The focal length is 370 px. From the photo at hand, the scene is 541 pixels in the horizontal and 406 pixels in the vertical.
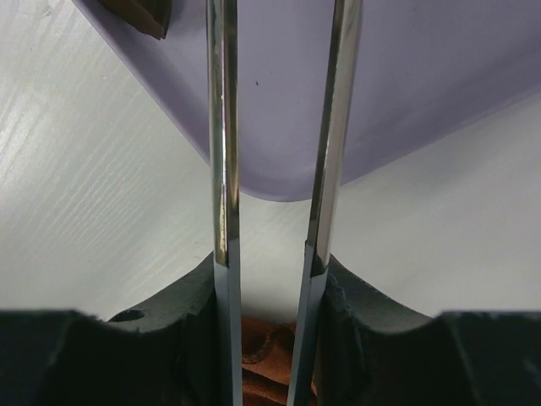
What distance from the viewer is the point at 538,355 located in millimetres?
31

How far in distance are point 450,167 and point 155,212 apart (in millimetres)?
141

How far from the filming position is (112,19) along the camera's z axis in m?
0.127

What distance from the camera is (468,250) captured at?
181 millimetres

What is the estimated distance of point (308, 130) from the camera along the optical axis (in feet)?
0.491

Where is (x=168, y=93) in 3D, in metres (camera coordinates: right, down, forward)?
(-0.039, -0.042, 0.140)

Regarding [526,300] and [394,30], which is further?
[526,300]

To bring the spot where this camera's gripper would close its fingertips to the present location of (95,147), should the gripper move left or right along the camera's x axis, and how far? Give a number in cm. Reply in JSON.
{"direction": "left", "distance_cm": 8.0}

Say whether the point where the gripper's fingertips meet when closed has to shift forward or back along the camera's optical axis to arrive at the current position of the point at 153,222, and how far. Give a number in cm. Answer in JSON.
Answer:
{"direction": "forward", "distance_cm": 4.2}

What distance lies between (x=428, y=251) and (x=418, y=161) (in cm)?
5.3

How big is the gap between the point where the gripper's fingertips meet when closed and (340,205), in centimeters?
4.3

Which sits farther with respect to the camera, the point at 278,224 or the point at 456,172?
the point at 278,224

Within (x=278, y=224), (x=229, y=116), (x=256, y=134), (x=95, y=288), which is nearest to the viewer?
(x=229, y=116)

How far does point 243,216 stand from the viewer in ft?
0.596

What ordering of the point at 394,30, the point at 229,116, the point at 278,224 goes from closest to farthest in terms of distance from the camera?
the point at 229,116 < the point at 394,30 < the point at 278,224

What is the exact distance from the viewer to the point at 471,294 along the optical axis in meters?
0.198

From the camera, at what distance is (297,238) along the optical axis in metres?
0.186

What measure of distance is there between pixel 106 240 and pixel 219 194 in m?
0.142

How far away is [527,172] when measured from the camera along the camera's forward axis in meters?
0.153

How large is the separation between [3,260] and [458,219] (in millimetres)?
258

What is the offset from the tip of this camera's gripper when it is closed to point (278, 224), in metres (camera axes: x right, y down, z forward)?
(0.004, -0.007, 0.033)

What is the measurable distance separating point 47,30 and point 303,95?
0.332 ft

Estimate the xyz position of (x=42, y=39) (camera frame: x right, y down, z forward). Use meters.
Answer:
(-0.089, -0.064, 0.142)

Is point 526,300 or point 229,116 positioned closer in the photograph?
point 229,116

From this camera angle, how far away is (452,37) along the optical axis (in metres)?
0.125

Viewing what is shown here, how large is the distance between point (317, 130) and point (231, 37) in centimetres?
7.7

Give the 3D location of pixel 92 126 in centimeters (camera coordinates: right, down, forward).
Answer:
(-7.9, -3.4, 16.2)
